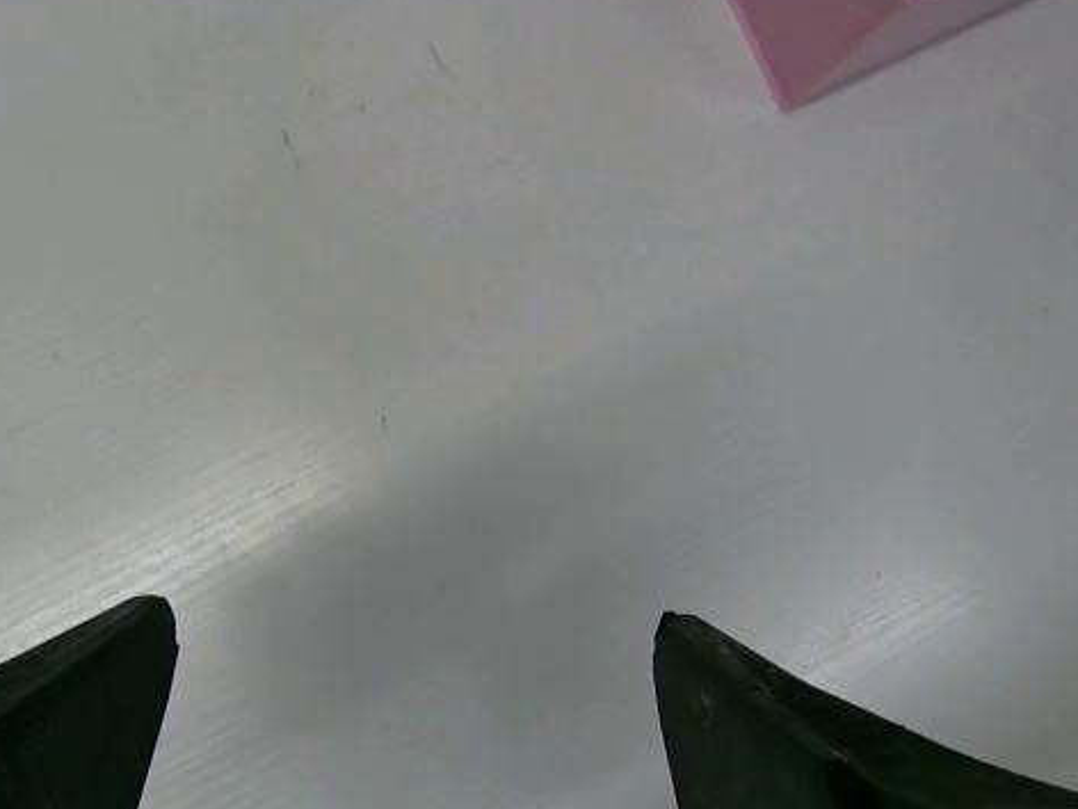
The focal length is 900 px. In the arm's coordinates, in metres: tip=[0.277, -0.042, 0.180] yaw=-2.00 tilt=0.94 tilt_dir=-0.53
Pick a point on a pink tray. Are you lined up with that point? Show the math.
Pink tray: at (823, 26)
Where the gripper would land, going straight down: (366, 597)
Error right in the picture ≈ 0.154 m
Error up in the picture ≈ 0.198 m
Picture right, in the arm's axes = (cos(yaw), sin(yaw)) = (cos(-2.00), sin(-2.00)) = (-0.416, -0.909)
Picture up, in the arm's axes = (-sin(yaw), cos(yaw)) = (0.909, -0.416)
Move = error right × picture right + error up × picture up = 0.154 × (-0.416, -0.909) + 0.198 × (0.909, -0.416) = (0.116, -0.222) m
Goal = tip + move = (0.277, -0.042) + (0.116, -0.222) = (0.393, -0.264) m
Distance to move = √(0.116² + (-0.222)²) = 0.250 m
Lined up (within 0.02 m)? 0.250 ≥ 0.02, so no
